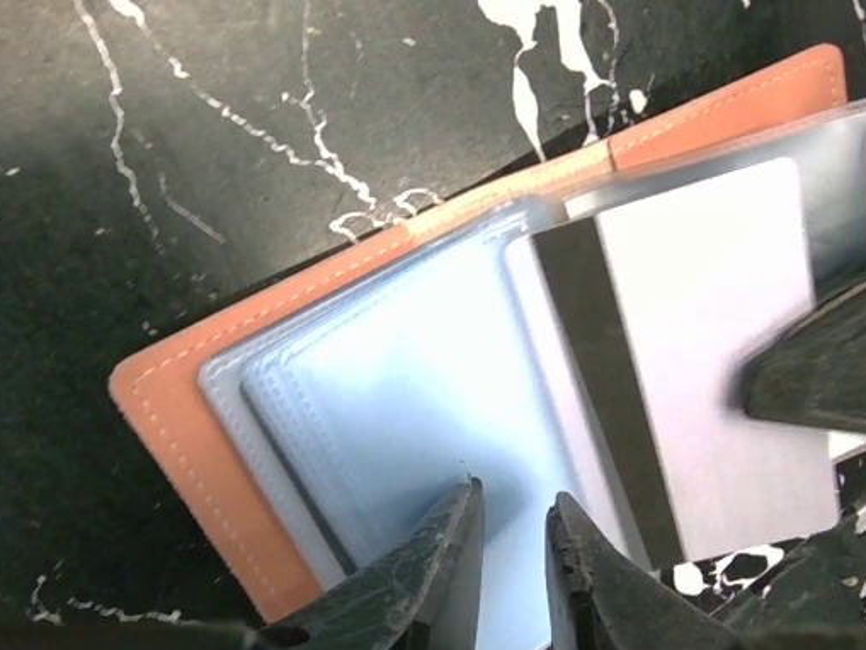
**Would lining up on the brown cover located at (795, 89) mean heading right?**
Yes

